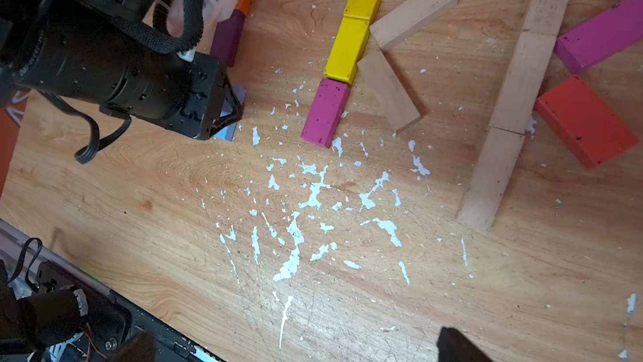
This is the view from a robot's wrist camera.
**Question:** which is closer to the gripper fingertips, the purple block located at <622, 25> or the magenta block located at <331, 97>?
**Answer:** The magenta block.

**Question:** which direction does the red block located at <593, 132> need to be dragged to reach the magenta block located at <331, 97>, right or left?
**Answer:** Left.

**Question:** For reaching the red block located at <593, 132>, does the purple block located at <622, 25> go up or down in the picture?
**Answer:** Down.

**Question:** i'm wondering: would 20 cm forward take the fingertips past the red block located at <593, 132>? Answer yes or no.
**Answer:** Yes.

